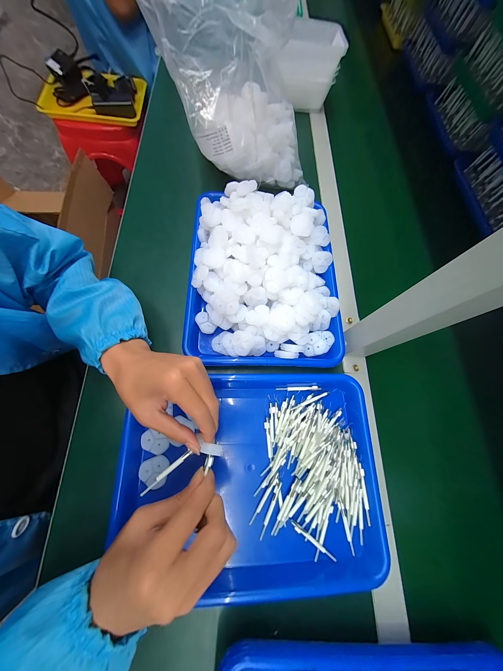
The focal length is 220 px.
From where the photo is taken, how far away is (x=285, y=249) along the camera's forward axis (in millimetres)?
346

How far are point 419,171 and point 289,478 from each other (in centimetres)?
98.1

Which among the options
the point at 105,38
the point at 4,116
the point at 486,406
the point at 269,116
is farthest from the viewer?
the point at 4,116

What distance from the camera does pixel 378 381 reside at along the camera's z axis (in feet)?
2.363

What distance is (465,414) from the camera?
52.7 cm

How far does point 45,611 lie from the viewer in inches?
6.64

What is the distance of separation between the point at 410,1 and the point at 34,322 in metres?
1.319

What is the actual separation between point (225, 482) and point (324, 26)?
0.934m

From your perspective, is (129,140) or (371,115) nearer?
(129,140)

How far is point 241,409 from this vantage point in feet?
1.073

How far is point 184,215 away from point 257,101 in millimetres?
251

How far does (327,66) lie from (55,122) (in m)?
0.882

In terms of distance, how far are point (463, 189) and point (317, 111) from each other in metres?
0.418

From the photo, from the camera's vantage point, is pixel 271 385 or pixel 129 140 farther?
pixel 129 140

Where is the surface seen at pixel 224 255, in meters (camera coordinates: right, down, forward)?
(-0.042, -0.124, 0.341)

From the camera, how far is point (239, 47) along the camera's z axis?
0.311 m

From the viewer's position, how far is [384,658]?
23.0 centimetres

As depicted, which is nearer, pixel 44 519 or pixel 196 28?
pixel 196 28

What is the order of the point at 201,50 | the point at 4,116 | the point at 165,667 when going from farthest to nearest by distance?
the point at 4,116
the point at 201,50
the point at 165,667

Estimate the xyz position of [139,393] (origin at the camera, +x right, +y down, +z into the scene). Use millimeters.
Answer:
(-112, 58, 218)

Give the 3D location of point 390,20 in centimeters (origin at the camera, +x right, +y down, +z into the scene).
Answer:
(47.9, -108.5, 75.3)

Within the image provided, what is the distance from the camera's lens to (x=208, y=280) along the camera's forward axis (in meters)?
0.336

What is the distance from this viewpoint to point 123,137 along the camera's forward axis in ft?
2.556
